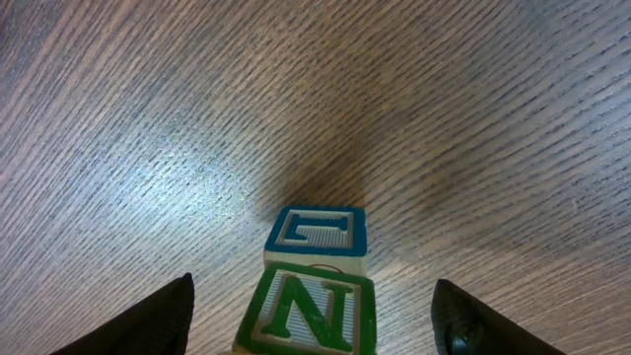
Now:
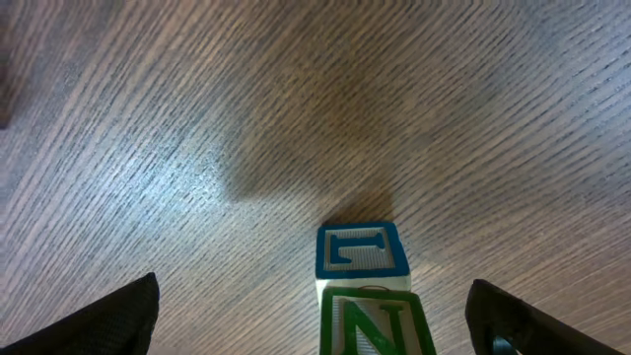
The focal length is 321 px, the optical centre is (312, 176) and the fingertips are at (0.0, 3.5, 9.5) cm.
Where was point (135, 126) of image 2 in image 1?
[107, 79]
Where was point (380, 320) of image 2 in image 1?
[322, 299]
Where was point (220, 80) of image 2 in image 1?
[193, 36]
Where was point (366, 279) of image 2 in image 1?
[317, 256]
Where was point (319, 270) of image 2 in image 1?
[270, 243]
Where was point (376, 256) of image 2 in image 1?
[335, 237]
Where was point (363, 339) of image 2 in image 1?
[297, 315]
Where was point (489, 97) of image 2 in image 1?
[472, 76]
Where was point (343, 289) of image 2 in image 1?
[290, 265]
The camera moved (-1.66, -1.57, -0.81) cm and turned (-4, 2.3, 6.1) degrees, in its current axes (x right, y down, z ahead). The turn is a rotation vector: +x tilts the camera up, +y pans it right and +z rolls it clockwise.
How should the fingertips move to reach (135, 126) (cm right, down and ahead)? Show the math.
Match in image 1: (107, 79)
Lens distortion: small
With the camera's turn undone = (107, 79) rotated by (4, -2.3, -6.1) degrees = (73, 75)
Disparity in x = 73 − 135 = -62 px
Pixels from centre = 73 − 312 = -239 px
Depth = (focal length × move right − pixels from centre × move ahead) / disparity = (321 × (-1.66) − (-239) × (-0.81)) / (-62) = (-532.86 − 193.59) / (-62) = -726.45 / (-62) = 11.7 cm
Right of the camera = (x − centre x) × depth / focal length = (135 − 312) × 11.7 / 321 = -6.5 cm
Down from the camera = (y − centre y) × depth / focal length = (126 − 176) × 11.7 / 321 = -1.8 cm
From the fingertips = (right, down, depth) − fingertips = (-6.5, -1.8, 11.7) − (0.0, 3.5, 9.5) = (-6.5, -5.3, 2.2) cm
Between the fingers? no
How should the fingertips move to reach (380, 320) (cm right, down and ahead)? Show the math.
Match in image 1: (322, 299)
Lens distortion: small
With the camera's turn undone = (322, 299) rotated by (4, -2.3, -6.1) degrees = (321, 273)
Disparity in x = 321 − 380 = -59 px
Pixels from centre = 321 − 312 = 9 px
Depth = (focal length × move right − pixels from centre × move ahead) / disparity = (321 × (-1.66) − 9 × (-0.81)) / (-59) = (-532.86 − (-7.29)) / (-59) = -525.57 / (-59) = 8.9 cm
Right of the camera = (x − centre x) × depth / focal length = (380 − 312) × 8.9 / 321 = 1.9 cm
Down from the camera = (y − centre y) × depth / focal length = (320 − 176) × 8.9 / 321 = 4.0 cm
From the fingertips = (right, down, depth) − fingertips = (1.9, 4.0, 8.9) − (0.0, 3.5, 9.5) = (1.9, 0.5, -0.6) cm
Between the fingers? yes
